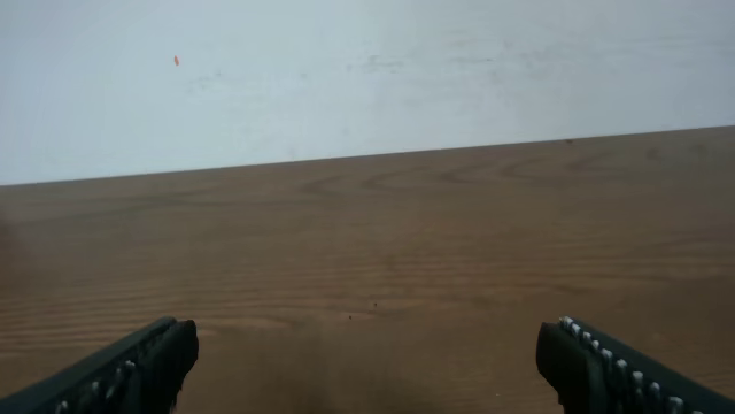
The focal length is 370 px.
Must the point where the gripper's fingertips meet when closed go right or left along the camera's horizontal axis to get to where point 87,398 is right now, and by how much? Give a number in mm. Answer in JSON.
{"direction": "left", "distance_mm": 45}

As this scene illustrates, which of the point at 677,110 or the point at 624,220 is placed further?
the point at 677,110

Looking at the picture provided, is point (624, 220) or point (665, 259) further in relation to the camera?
point (624, 220)

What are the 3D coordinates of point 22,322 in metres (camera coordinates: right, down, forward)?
(-0.308, 0.101, 0.327)

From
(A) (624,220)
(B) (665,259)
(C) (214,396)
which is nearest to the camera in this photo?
(C) (214,396)

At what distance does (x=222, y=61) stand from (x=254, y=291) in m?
0.35

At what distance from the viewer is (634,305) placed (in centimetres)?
31.6

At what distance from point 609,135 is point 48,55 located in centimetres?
86.4

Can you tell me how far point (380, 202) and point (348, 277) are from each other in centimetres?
14.4

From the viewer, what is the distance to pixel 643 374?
6.7 centimetres

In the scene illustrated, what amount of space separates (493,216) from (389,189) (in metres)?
0.14

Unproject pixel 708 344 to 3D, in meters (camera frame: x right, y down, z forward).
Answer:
(0.256, 0.103, 0.280)

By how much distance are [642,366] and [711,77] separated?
2.618ft

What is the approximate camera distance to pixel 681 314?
12.03 inches

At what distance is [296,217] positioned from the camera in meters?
0.46

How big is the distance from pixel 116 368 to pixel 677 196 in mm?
588

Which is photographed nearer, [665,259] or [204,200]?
[665,259]

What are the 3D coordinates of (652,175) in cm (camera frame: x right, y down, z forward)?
(39.4, -4.5, 51.5)

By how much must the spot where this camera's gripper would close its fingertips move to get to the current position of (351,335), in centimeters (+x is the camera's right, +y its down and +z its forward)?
(-1.4, 6.9, 20.5)

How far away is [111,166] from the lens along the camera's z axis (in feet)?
1.89

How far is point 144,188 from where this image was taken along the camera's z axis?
0.54m

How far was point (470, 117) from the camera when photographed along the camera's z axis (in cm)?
60.5

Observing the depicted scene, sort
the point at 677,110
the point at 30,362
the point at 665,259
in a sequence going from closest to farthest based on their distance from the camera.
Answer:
1. the point at 30,362
2. the point at 665,259
3. the point at 677,110

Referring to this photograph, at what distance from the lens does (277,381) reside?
0.27 meters

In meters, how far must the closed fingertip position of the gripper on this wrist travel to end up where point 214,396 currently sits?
0.22

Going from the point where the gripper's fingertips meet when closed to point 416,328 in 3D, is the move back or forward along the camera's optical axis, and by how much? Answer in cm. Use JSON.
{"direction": "forward", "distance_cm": 20.8}

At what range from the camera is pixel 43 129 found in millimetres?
538
